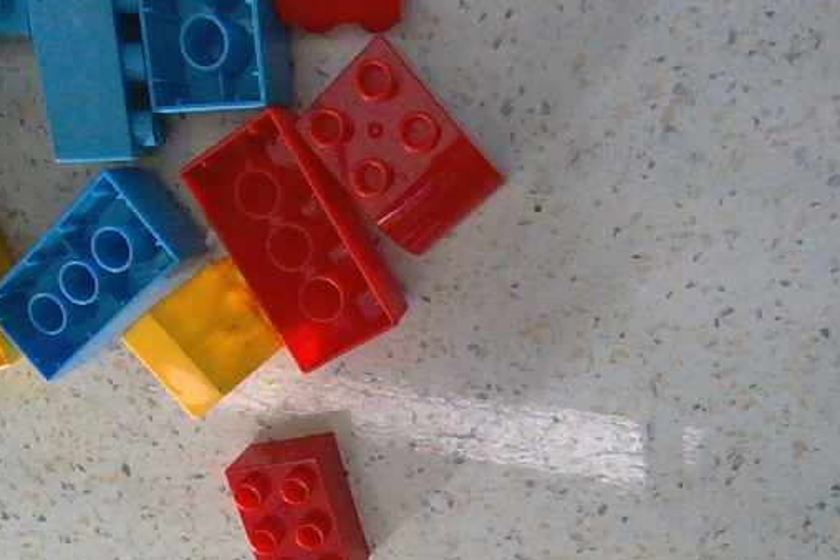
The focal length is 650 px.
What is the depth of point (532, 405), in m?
0.197
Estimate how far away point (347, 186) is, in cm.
16.6
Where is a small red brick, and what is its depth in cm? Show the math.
Pixel: (295, 512)
Opposite edges: (246, 533), (353, 502)
Size in pixels = √((353 − 246)² + (533 − 502)²) = 111 px
Physical size ≈ 3.5 cm
Distance from the camera = focal length × physical size / size in pixels = 650 × 3.5 / 111 = 20.5 cm
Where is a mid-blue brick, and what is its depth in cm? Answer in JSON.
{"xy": [85, 275], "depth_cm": 19.2}
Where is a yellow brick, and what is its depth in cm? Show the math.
Pixel: (201, 342)
Opposite edges: (170, 293), (245, 379)
Size in pixels = √((245 − 170)² + (379 − 293)²) = 114 px
Physical size ≈ 3.1 cm
Distance from the camera = focal length × physical size / size in pixels = 650 × 3.1 / 114 = 17.7 cm
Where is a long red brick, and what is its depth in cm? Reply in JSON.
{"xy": [295, 259], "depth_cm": 17.3}
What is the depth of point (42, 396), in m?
0.231
